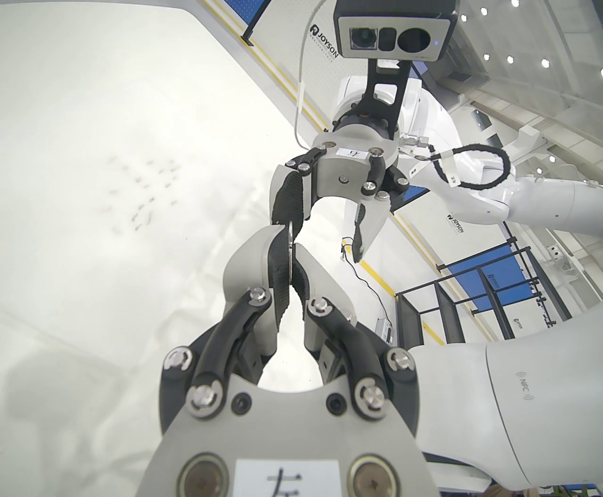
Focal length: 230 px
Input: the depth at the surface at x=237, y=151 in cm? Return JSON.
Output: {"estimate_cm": 37.1}
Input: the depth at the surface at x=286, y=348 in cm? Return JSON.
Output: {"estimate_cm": 28.5}
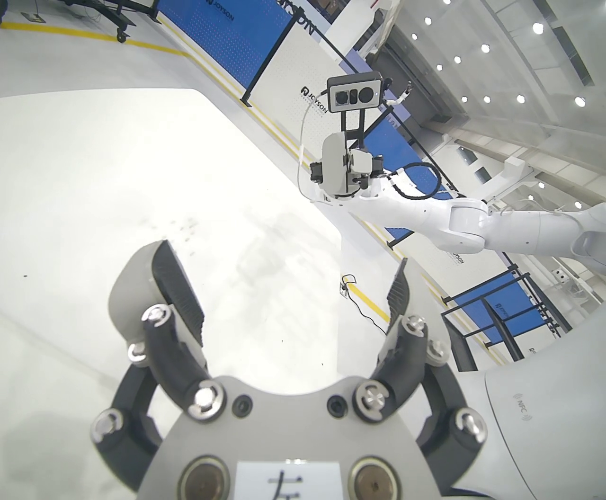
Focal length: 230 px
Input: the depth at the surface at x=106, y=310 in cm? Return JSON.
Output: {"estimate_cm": 20.0}
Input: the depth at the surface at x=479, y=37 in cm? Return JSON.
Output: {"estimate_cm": 374.6}
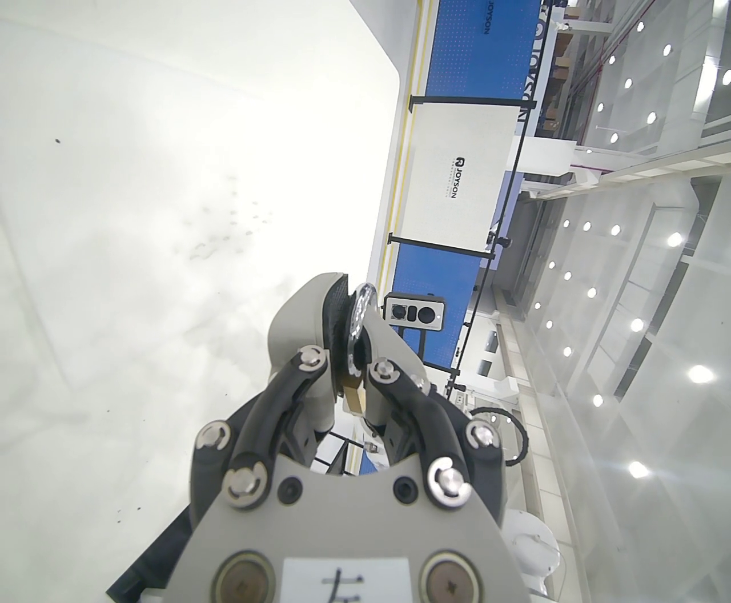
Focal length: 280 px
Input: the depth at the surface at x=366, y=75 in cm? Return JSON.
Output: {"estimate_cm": 40.8}
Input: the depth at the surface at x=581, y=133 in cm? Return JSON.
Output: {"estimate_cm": 487.9}
